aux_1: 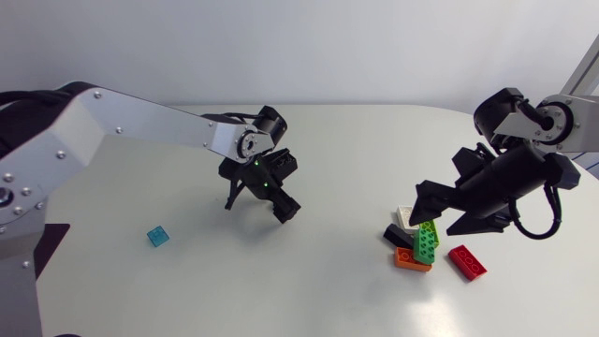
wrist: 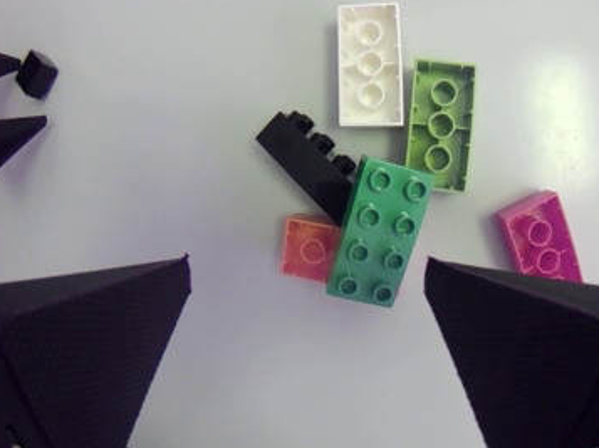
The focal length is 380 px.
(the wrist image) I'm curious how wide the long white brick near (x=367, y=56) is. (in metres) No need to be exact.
0.03 meters.
